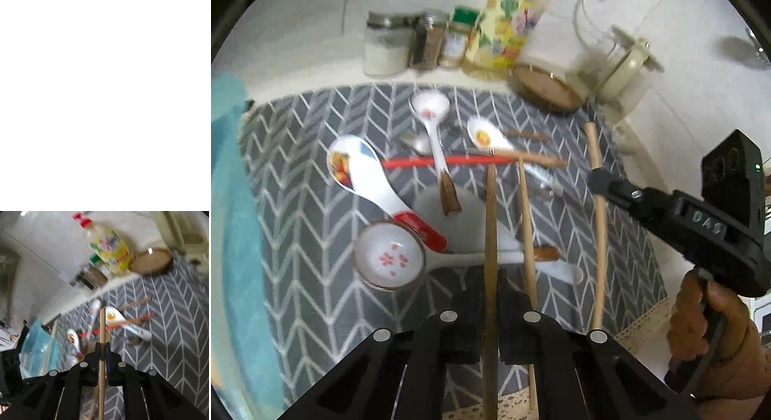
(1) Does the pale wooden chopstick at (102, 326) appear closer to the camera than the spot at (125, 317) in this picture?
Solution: yes
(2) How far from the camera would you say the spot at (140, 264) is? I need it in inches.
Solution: about 10 inches
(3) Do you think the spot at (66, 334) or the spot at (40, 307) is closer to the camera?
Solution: the spot at (66, 334)
